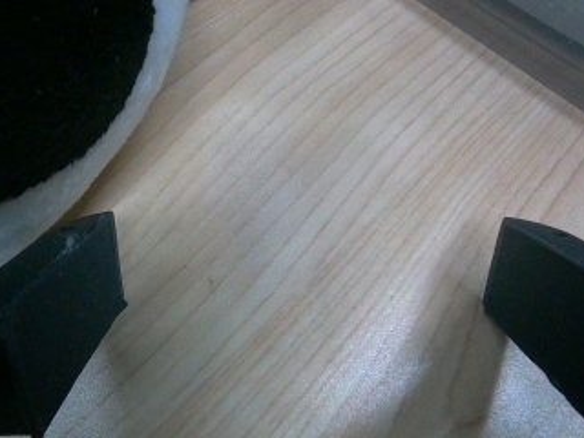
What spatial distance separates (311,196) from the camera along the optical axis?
0.361 ft

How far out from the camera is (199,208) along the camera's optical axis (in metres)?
0.106

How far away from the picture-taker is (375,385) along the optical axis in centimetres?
9.0

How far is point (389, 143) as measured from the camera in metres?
0.120

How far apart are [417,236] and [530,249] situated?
0.102 ft

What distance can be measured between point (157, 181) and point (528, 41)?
0.441 ft

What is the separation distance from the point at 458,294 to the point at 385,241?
2.2cm

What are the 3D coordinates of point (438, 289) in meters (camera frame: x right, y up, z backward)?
(0.037, -0.018, -0.101)

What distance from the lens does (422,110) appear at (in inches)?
4.96

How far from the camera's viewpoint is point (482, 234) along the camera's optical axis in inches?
4.28

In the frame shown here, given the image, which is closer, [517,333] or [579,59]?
[517,333]

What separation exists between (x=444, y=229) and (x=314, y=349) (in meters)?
0.048

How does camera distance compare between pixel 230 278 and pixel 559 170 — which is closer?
pixel 230 278

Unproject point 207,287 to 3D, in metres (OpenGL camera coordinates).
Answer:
(-0.021, -0.017, -0.097)

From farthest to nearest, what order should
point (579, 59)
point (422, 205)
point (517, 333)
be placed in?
point (579, 59) → point (422, 205) → point (517, 333)

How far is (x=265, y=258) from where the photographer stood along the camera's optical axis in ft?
0.333

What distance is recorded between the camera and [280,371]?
0.090 metres

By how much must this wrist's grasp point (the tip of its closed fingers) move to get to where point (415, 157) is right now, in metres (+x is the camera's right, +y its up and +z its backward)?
(0.034, 0.025, -0.004)

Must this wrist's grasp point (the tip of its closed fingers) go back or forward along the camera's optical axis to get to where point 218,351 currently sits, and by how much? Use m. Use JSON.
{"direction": "back", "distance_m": 0.023}

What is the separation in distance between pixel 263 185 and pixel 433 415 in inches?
2.72

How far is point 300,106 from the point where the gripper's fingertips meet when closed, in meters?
0.044

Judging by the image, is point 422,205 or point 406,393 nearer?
point 406,393

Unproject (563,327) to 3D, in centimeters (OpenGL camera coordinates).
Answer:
(4.8, -1.9, -7.4)

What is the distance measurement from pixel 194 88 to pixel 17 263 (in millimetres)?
81

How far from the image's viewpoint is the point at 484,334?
0.097 meters

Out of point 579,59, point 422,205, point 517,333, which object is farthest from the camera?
point 579,59

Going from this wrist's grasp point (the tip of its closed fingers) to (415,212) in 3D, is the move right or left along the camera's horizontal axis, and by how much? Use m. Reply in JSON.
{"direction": "right", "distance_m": 0.031}
